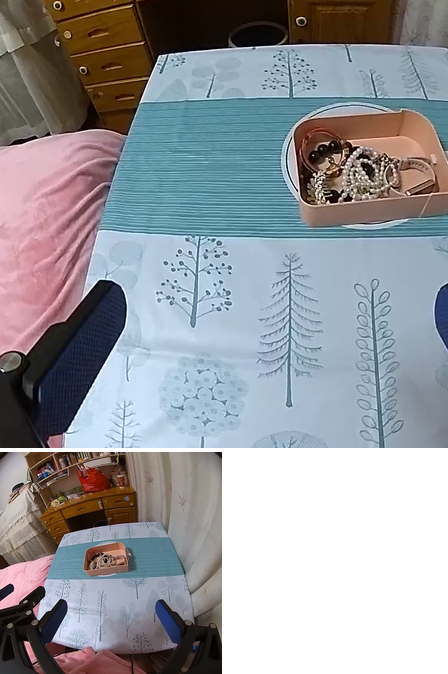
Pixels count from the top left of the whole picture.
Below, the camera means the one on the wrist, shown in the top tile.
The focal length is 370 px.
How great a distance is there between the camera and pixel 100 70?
4.149 feet

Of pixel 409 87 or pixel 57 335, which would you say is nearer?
pixel 57 335

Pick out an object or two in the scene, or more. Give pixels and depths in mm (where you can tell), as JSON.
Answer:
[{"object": "jewelry", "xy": [356, 173], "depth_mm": 404}, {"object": "worktop", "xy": [278, 342], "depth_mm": 351}, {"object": "white plate", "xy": [286, 158]}, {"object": "pink tray", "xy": [427, 139], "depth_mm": 400}]

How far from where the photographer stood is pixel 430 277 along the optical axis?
346 mm

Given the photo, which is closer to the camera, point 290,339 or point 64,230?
point 290,339

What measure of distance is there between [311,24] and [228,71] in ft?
2.147

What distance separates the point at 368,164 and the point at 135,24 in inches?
40.18

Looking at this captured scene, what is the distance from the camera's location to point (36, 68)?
3.828 ft

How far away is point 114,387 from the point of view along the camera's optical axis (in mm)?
357

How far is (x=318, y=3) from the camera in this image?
96.0cm

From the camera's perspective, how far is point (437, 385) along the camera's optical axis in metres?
0.292

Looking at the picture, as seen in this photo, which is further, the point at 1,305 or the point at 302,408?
the point at 1,305

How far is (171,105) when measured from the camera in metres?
0.551

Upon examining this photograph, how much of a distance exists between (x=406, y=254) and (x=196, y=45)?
4.562ft

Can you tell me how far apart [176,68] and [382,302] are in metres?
0.500

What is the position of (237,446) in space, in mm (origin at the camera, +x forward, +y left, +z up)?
(307, -5, -215)

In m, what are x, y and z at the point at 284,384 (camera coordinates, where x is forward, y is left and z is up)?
(0.329, -0.054, -0.157)

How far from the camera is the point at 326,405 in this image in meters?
0.311
